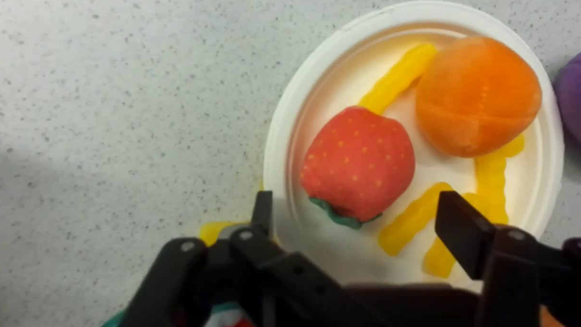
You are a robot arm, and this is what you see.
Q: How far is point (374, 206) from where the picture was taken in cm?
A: 15.0 centimetres
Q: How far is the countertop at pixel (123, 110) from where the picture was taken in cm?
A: 17.3 centimetres
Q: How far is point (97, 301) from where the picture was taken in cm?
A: 18.4 centimetres
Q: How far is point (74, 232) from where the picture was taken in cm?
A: 17.7 centimetres
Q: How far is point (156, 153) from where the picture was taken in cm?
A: 17.9 centimetres
